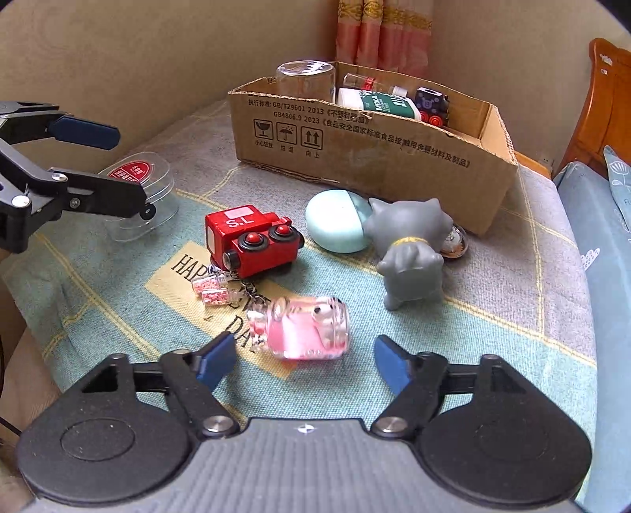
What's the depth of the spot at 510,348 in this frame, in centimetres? Maybe 15.7 cm.
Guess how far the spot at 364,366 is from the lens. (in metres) Estimated at 0.153 m.
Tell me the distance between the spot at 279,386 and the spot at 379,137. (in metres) Approximately 0.182 m.
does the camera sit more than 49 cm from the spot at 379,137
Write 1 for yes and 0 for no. 0
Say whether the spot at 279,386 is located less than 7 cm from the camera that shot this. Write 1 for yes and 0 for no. 0
